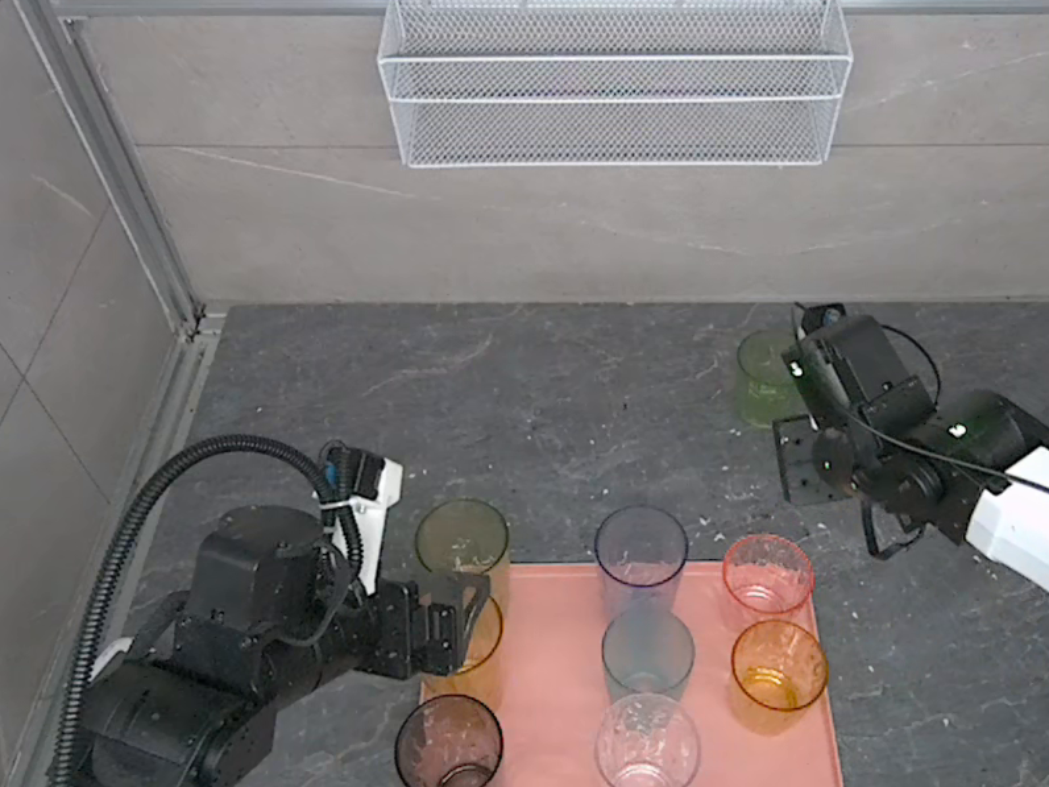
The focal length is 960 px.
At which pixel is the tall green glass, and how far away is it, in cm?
(472, 534), 88.3 cm
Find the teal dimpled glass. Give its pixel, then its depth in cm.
(647, 651), 88.4 cm
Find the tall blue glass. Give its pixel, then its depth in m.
(642, 549), 0.880 m
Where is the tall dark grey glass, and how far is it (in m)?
(448, 762), 0.833 m
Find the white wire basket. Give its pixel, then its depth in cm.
(564, 96), 95.7 cm
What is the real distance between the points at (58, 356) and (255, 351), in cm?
24.0
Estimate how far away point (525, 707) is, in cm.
90.3
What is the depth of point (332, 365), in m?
1.176
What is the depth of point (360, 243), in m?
1.200
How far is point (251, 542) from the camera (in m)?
0.507
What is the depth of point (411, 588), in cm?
61.4
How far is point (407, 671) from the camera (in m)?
0.617
